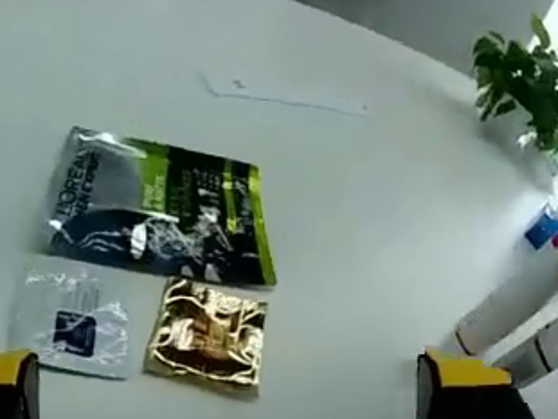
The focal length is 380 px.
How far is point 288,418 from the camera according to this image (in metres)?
0.193

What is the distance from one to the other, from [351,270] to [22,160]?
0.872ft

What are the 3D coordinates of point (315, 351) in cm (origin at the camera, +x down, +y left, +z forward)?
(9.2, -2.5, 23.4)

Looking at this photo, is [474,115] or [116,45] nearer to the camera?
[116,45]

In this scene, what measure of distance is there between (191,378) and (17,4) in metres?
0.515

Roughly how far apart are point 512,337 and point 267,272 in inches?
11.57

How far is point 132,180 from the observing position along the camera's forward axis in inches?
10.19

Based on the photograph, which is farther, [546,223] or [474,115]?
[474,115]

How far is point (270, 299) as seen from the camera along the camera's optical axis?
248mm

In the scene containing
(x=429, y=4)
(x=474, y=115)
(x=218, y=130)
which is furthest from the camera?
(x=429, y=4)

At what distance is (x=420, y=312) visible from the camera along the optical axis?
30.5 cm

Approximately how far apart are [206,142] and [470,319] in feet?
0.873

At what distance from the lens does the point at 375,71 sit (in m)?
0.791

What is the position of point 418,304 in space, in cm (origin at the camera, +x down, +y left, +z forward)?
(8.3, -12.3, 31.1)

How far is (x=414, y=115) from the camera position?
0.688m

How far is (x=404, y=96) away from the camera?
750 mm

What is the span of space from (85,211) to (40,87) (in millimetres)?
158

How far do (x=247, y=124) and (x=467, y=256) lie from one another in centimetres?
29.3

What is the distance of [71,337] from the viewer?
6.60 inches

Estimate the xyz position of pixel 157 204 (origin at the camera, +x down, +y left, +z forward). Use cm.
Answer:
(-0.3, 8.4, 25.5)

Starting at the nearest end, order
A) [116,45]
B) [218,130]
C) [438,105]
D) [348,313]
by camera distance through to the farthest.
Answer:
[348,313]
[218,130]
[116,45]
[438,105]

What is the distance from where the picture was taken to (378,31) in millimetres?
2864

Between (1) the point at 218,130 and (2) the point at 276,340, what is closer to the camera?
(2) the point at 276,340
